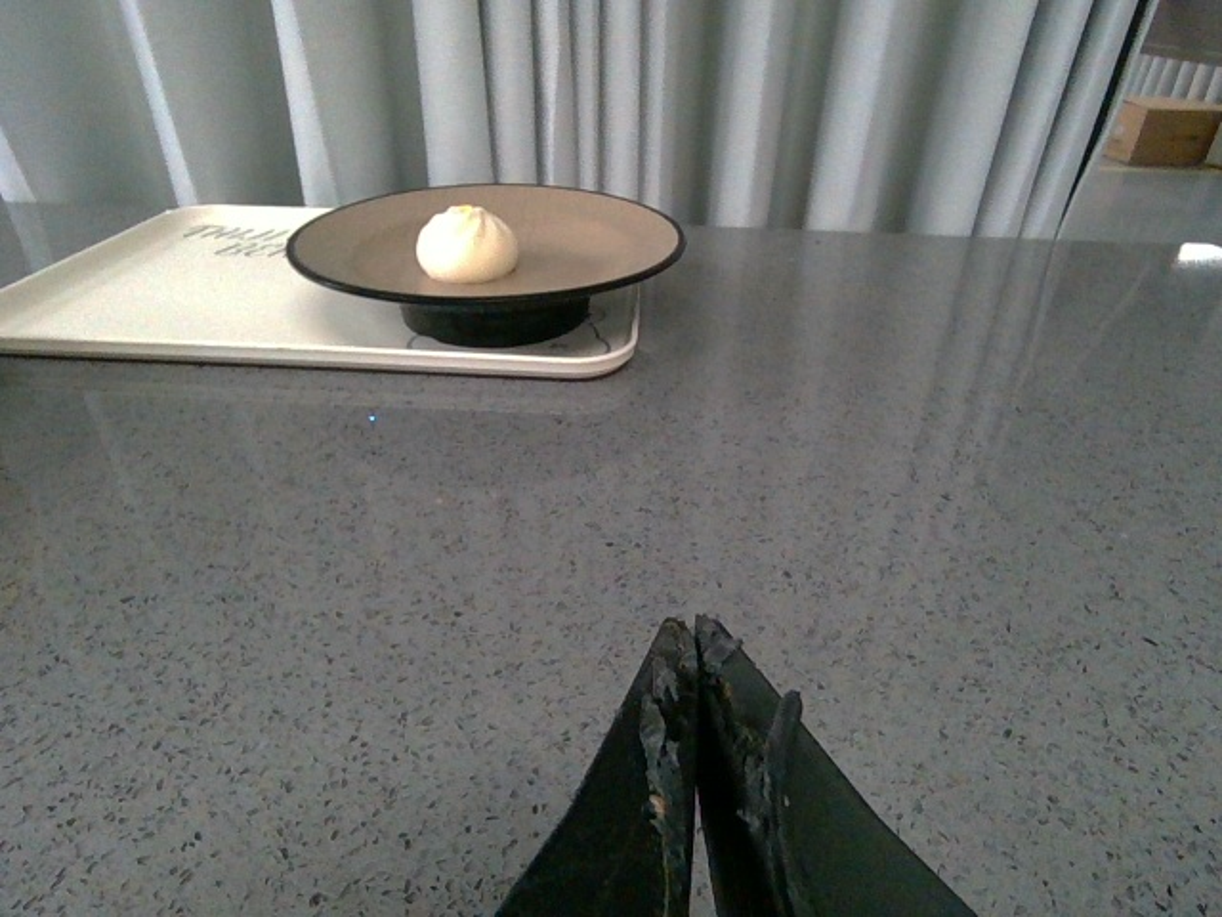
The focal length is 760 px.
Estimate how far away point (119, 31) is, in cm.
63.6
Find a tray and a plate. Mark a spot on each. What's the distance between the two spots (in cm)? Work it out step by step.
Tray: at (197, 285), depth ~ 52.9 cm
Plate: at (587, 243), depth ~ 50.9 cm
Gap across the image ~ 27.5 cm
Depth gap = 52.9 - 50.9 = 2.0 cm
Total distance = sqrt(gap across the image**2 + depth gap**2) = sqrt(27.5**2 + 2.0**2) = 27.6 cm
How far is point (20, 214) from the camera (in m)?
0.69
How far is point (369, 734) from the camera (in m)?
0.21
